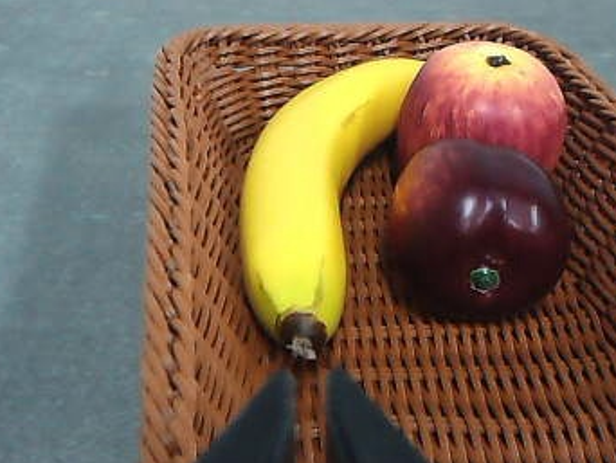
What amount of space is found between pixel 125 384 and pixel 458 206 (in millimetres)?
130

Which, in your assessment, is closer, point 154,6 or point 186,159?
point 186,159

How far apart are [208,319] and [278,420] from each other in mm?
132

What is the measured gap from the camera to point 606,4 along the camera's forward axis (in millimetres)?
641

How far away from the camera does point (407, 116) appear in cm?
34.3

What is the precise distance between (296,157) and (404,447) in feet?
0.731

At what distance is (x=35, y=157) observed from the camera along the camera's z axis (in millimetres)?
405

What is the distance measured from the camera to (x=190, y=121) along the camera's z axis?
31.8cm

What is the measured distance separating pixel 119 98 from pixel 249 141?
114 millimetres

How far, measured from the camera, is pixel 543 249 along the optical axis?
0.278 m

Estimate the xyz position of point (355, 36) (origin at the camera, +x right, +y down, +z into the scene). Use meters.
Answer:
(0.023, -0.096, 0.397)

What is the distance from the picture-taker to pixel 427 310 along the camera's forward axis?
0.306 metres

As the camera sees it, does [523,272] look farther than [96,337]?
No

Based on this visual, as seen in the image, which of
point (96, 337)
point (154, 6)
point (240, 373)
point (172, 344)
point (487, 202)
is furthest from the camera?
point (154, 6)

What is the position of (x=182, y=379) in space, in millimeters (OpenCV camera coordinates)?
(-31, 36, 204)

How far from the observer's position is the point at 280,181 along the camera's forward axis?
0.297m

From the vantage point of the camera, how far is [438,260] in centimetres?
28.0

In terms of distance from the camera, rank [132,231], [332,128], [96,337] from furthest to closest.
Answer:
[132,231] → [332,128] → [96,337]

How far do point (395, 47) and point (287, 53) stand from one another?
2.13 inches

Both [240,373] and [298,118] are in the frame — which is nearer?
[240,373]

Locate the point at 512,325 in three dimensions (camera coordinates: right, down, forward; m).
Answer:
(0.075, 0.035, 0.304)

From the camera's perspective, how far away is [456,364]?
11.20 inches

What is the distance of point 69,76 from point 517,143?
0.284m
